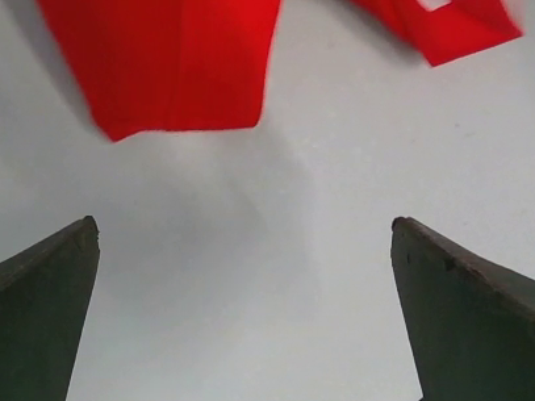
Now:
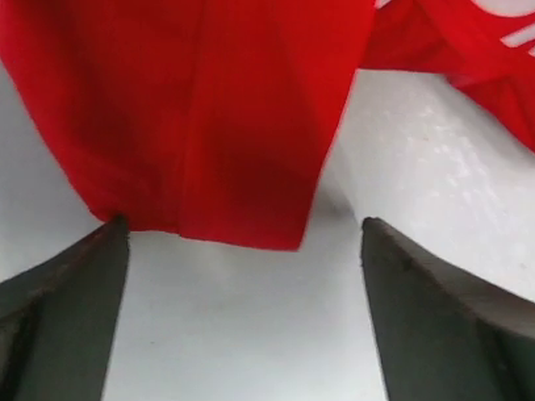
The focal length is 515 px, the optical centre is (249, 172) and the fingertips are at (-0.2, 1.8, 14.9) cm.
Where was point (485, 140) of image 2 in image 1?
[371, 39]
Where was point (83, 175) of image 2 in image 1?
[93, 91]
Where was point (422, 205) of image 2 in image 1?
[335, 96]
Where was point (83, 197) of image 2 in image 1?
[93, 113]
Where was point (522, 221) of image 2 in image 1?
[406, 104]
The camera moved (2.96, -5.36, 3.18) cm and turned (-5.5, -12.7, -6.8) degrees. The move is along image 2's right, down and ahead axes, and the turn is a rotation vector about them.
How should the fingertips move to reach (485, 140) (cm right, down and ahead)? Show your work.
Match in image 1: (371, 39)
Lens distortion: small
With the camera's turn undone = (371, 39) rotated by (5.5, 12.7, 6.8) degrees = (527, -5)
Disparity in y = -5 - 140 = -145 px
Pixels from centre = -5 - 172 = -177 px
Depth = (focal length · move down - pixels from centre · move ahead) / disparity = (515 · (-5.36) - (-177) · 3.18) / (-145) = (-2760.4 - (-562.86)) / (-145) = -2197.54 / (-145) = 15.2 cm
Right of the camera = (x - centre x) · depth / focal length = (485 - 249) · 15.2 / 515 = 7.0 cm
Down from the camera = (y - centre y) · depth / focal length = (140 - 172) · 15.2 / 515 = -0.9 cm
From the fingertips = (right, down, depth) - fingertips = (7.0, -0.9, 15.2) - (-0.2, 1.8, 14.9) = (7.2, -2.7, 0.3) cm
Would the fingertips close on that exact spot? no
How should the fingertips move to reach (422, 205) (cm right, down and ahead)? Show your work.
Match in image 1: (335, 96)
Lens distortion: small
With the camera's turn undone = (335, 96) rotated by (5.5, 12.7, 6.8) degrees = (474, 56)
Disparity in y = 56 - 205 = -149 px
Pixels from centre = 56 - 172 = -116 px
Depth = (focal length · move down - pixels from centre · move ahead) / disparity = (515 · (-5.36) - (-116) · 3.18) / (-149) = (-2760.4 - (-368.88)) / (-149) = -2391.52 / (-149) = 16.1 cm
Right of the camera = (x - centre x) · depth / focal length = (422 - 249) · 16.1 / 515 = 5.4 cm
Down from the camera = (y - centre y) · depth / focal length = (205 - 172) · 16.1 / 515 = 1.0 cm
From the fingertips = (right, down, depth) - fingertips = (5.4, 1.0, 16.1) - (-0.2, 1.8, 14.9) = (5.6, -0.8, 1.2) cm
Would the fingertips close on that exact spot? no
